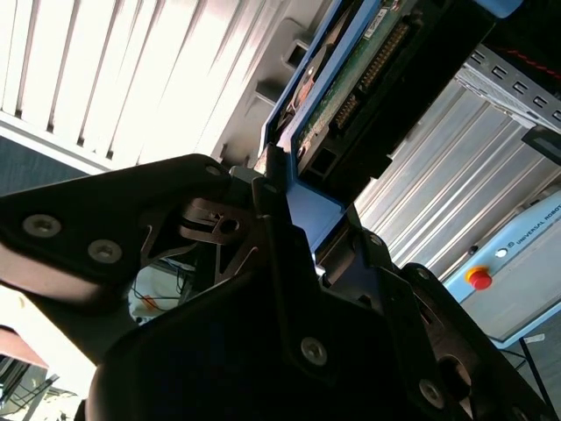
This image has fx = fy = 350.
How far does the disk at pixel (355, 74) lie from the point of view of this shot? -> 12.2 cm
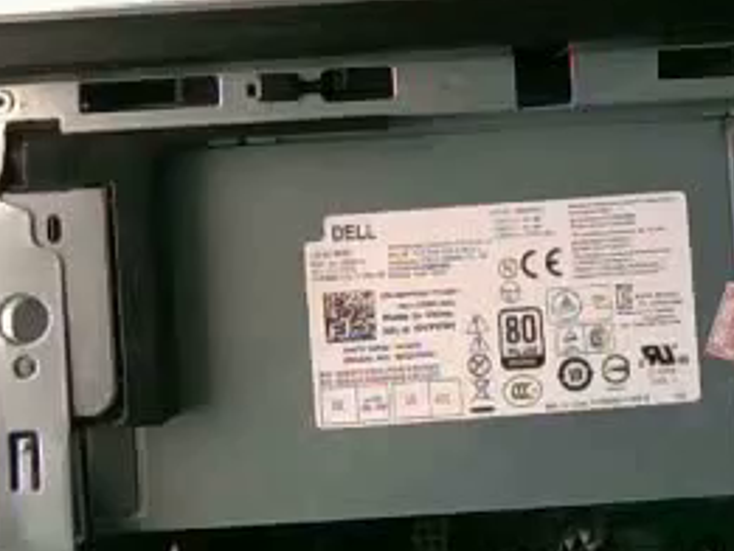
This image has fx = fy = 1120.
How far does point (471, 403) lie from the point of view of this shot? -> 22.4 cm
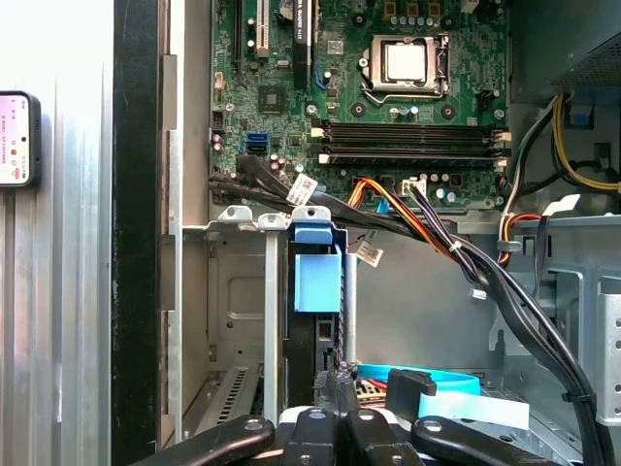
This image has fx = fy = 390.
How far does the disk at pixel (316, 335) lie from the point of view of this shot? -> 17.8 cm
